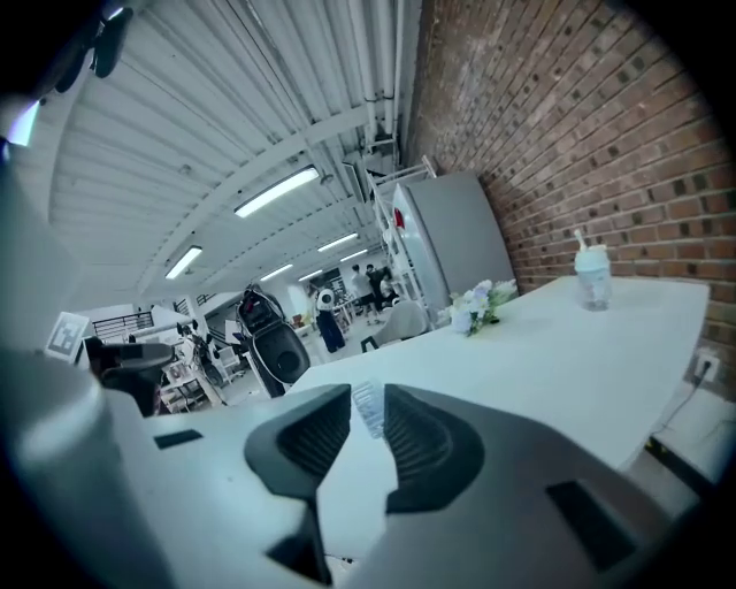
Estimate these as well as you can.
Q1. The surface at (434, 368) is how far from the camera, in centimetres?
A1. 40.0 centimetres

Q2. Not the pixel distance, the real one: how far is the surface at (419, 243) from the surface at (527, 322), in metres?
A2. 0.798 metres

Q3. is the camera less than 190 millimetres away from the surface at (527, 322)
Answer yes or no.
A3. No

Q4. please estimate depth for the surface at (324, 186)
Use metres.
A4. 2.745 metres

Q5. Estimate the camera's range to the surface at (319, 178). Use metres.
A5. 2.467 metres

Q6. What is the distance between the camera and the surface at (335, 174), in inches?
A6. 98.7 inches

